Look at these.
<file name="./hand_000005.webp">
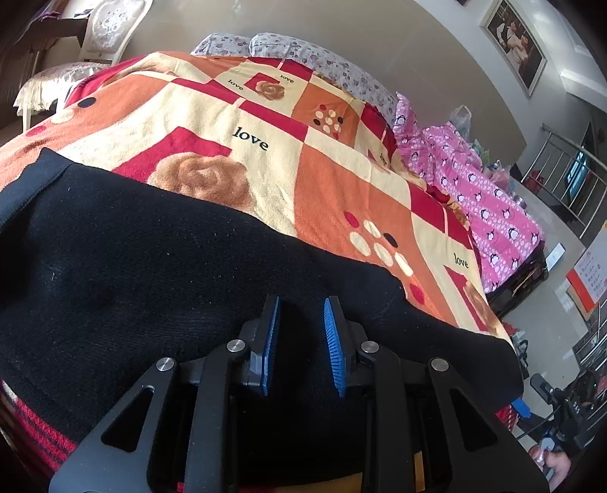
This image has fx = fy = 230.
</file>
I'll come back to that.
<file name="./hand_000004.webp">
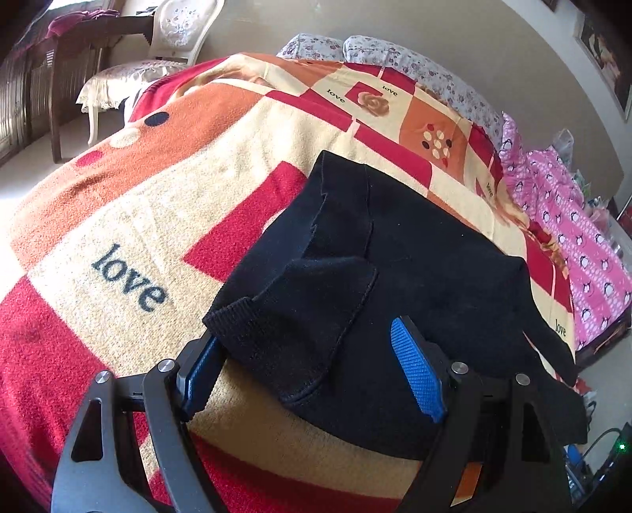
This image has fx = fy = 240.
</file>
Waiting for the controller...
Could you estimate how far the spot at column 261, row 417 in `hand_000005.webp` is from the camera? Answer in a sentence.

The depth is 80 mm.

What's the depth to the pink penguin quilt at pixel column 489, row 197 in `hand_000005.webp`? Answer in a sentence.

The pink penguin quilt at pixel column 489, row 197 in `hand_000005.webp` sits about 831 mm away.

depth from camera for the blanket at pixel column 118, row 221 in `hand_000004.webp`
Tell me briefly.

Close to 129 mm.

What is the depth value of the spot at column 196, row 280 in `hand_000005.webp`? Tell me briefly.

101 mm, roughly.

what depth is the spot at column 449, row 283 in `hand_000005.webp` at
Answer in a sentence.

The camera is 346 mm from the spot at column 449, row 283 in `hand_000005.webp`.

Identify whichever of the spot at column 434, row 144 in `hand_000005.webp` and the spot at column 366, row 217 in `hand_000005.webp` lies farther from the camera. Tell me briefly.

Probably the spot at column 434, row 144 in `hand_000005.webp`.

